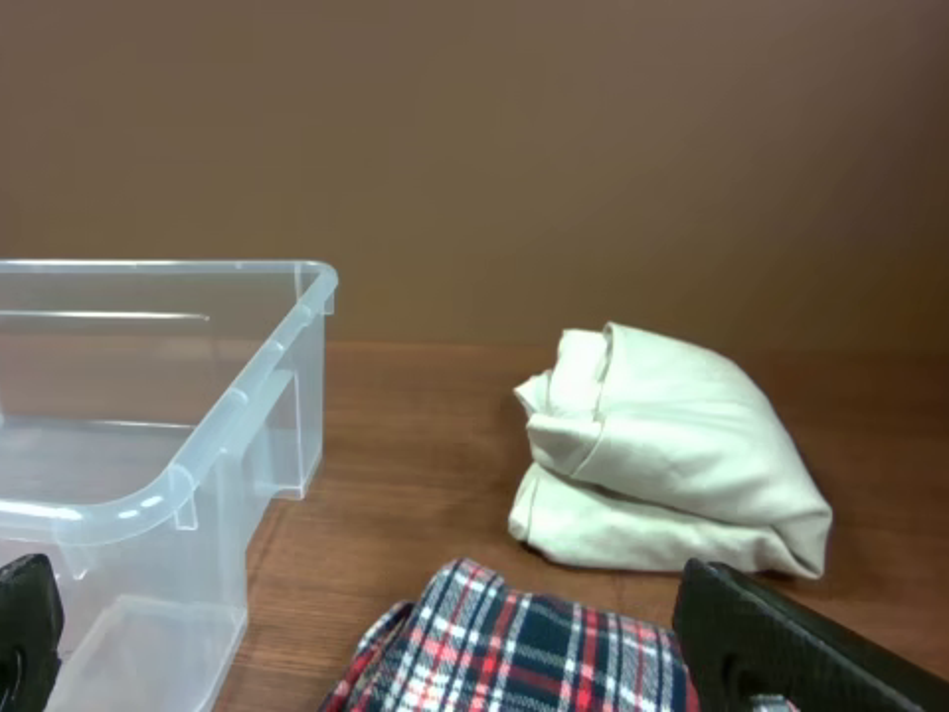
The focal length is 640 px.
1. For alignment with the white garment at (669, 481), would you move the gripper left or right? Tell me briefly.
Right, I think.
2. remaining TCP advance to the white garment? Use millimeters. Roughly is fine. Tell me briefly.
Roughly 200 mm ahead of the tips.
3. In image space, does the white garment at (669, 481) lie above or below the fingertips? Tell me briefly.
In the picture, the white garment at (669, 481) is above the fingertips.
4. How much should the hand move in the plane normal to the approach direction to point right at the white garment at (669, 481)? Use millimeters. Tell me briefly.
It's 145 mm right and 125 mm down.
